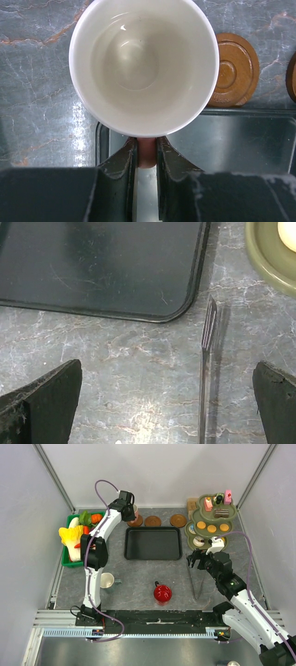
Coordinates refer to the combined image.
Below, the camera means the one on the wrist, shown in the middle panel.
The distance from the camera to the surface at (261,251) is 31.6 cm.
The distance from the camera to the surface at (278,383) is 11.4 cm.
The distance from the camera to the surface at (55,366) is 37.6 cm.
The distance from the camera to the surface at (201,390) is 30.9 cm.
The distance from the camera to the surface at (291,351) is 29.0 cm.
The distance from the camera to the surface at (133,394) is 33.3 cm.
